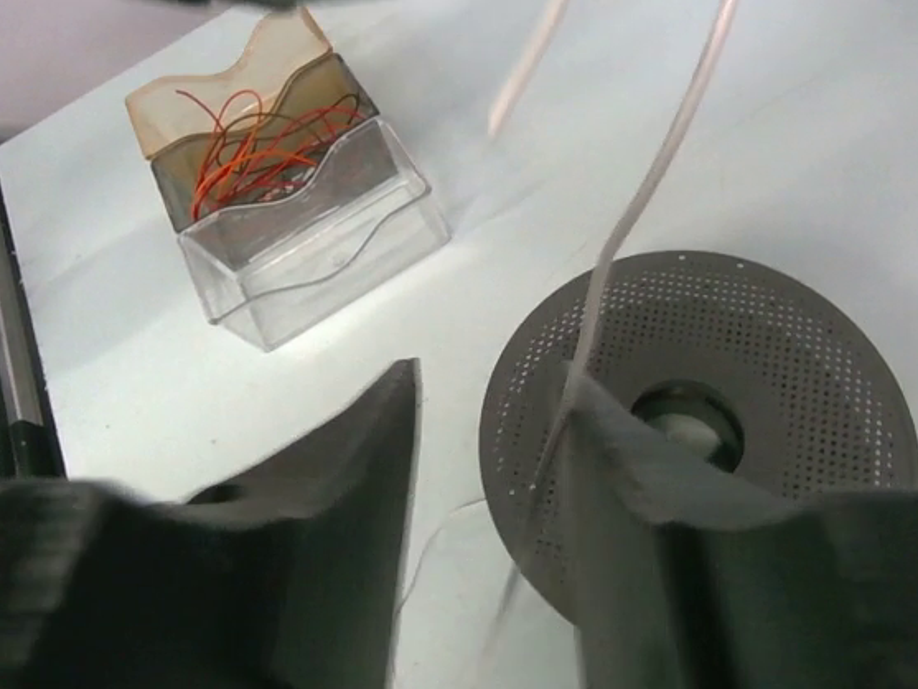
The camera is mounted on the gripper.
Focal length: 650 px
How far in front of the tool tip does the black round spool at (709,330) sit along the tool axis, ignoring sideways offset? Answer in cm. A rough figure will do. 11
How far left or right of the fingertips is the black round spool at (709,330)? Answer in cm. A rough figure will do. Use signs: + is right. 11
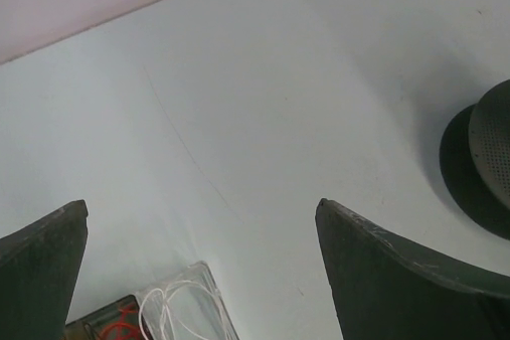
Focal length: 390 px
How far in front of the tool tip does the black round spool at (482,140) sit along the tool axis, ignoring sideways offset? Answer in cm. A rough figure will do. 23
How far left or right of the fingertips is the black round spool at (482,140)? Answer in cm. A rough figure will do. Use signs: + is right. 33
